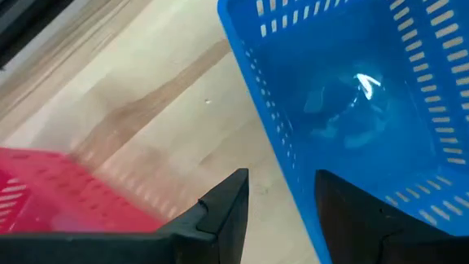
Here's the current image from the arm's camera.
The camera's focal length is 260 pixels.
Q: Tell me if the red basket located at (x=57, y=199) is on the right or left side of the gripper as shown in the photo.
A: Left.
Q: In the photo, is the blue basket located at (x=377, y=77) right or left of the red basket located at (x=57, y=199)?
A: Right.
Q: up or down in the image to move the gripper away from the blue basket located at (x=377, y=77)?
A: Down.
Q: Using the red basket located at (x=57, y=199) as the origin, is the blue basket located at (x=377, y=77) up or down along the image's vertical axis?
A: Up.
